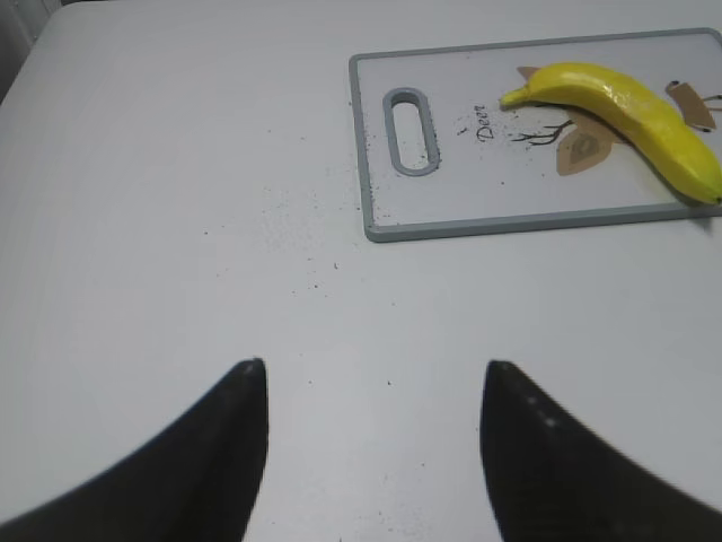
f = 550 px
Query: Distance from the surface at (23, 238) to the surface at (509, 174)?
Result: approximately 37.9 cm
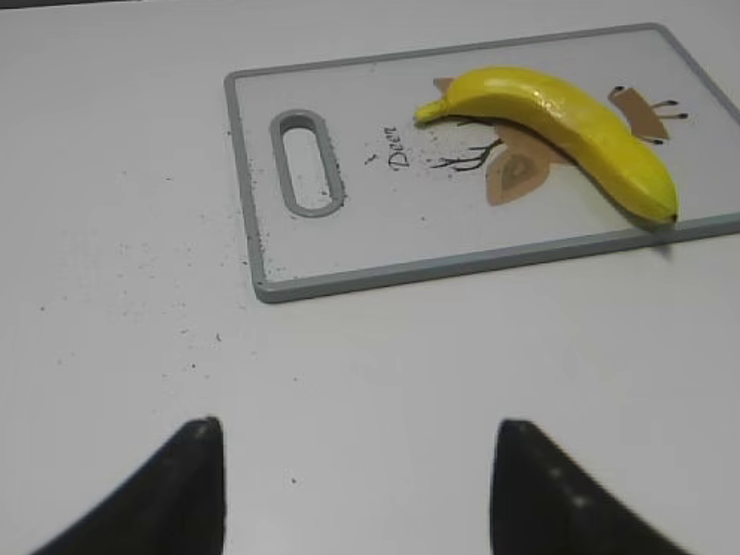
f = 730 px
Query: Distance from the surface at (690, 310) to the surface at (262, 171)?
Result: approximately 27.8 cm
